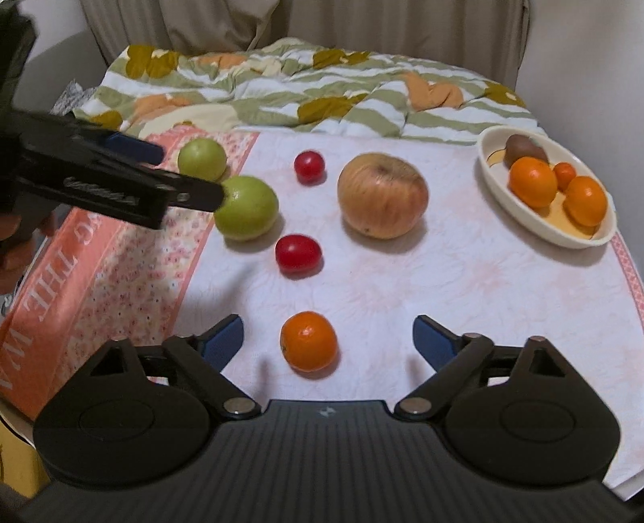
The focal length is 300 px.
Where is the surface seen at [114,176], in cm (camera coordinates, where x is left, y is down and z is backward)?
(8.5, -2.9, -9.6)

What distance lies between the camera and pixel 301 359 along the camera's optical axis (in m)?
0.17

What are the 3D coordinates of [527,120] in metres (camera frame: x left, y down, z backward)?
(-0.637, -0.406, -0.729)

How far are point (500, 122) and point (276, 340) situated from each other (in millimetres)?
871

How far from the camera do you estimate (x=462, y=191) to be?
0.29 m

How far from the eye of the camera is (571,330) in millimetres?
187

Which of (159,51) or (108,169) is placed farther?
(159,51)

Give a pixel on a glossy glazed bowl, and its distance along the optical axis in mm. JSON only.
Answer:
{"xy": [535, 229], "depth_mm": 230}

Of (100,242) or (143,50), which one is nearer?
(100,242)

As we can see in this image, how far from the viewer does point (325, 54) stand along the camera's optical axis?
100.2 centimetres

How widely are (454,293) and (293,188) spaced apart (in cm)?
17.6

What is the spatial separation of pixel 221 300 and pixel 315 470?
19.4 cm

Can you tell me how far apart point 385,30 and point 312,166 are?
1248 mm

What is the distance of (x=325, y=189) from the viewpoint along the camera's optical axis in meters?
0.29

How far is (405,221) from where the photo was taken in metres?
0.21

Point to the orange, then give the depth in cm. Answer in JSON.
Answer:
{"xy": [309, 341], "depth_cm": 16.6}

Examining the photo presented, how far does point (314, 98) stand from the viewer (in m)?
0.76

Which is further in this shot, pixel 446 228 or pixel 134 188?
pixel 446 228

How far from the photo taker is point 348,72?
0.91 metres
